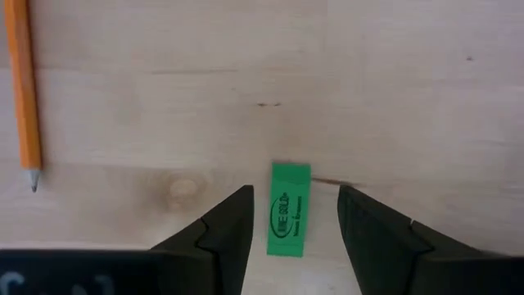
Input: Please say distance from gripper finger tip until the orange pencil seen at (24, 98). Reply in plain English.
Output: The Euclidean distance from the gripper fingertips to the orange pencil seen at (24, 98) is 136 mm.
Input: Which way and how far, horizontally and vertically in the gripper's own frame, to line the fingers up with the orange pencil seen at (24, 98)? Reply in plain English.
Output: The sideways and vertical offset from the gripper's axis to the orange pencil seen at (24, 98) is 127 mm left and 35 mm up.
